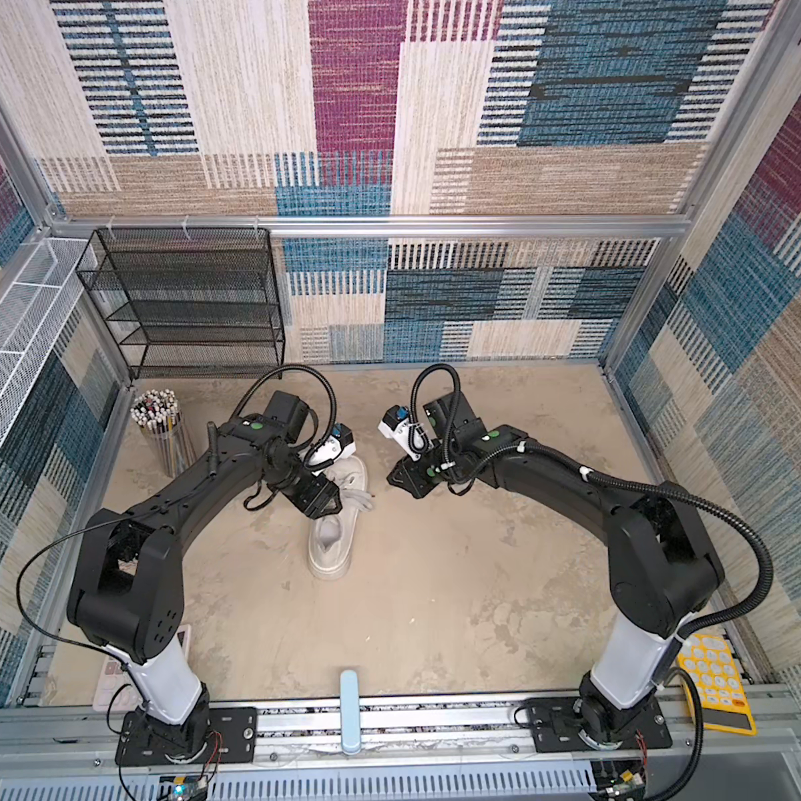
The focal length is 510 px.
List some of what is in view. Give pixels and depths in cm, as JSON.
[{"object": "clear tube of coloured pencils", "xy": [157, 413], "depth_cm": 90.5}, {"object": "black wire mesh shelf", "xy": [173, 298], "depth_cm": 110.5}]
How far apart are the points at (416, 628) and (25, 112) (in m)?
1.054
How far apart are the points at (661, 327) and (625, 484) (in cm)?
69.4
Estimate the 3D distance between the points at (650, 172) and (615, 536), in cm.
74.6
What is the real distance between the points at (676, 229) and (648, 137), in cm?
18.7
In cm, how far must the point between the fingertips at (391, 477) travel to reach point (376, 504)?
10.1
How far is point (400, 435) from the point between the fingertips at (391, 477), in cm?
10.8
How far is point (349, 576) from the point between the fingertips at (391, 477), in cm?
19.1
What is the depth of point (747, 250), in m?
0.831
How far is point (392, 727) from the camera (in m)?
0.770
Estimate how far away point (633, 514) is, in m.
0.491
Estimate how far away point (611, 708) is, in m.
0.647
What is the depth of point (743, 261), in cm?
83.8
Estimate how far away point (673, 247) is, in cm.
99.4
